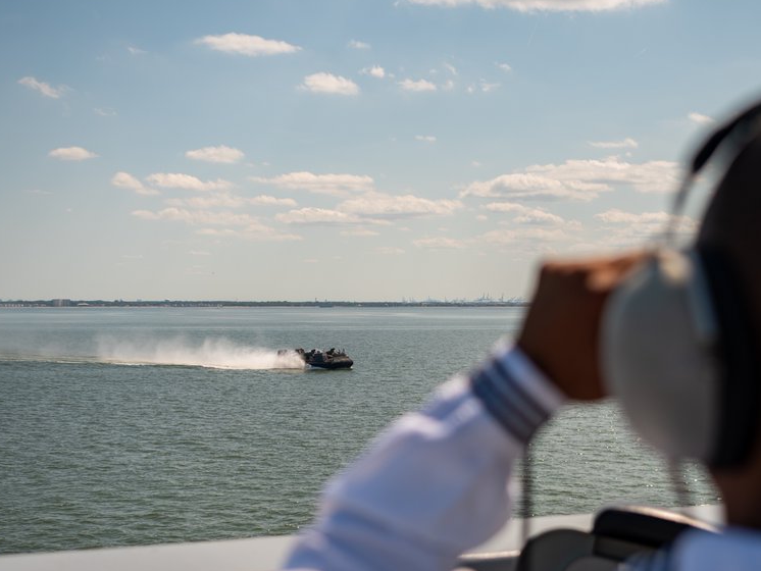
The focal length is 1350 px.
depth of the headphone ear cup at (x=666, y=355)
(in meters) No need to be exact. 0.74 meters
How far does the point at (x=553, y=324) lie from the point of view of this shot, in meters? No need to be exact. 0.80 meters
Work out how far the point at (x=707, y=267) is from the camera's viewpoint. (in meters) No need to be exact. 0.73 meters
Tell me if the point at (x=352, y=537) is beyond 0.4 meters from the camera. yes
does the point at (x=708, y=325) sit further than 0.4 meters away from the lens yes
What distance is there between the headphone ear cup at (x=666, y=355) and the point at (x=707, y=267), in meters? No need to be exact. 0.05 meters
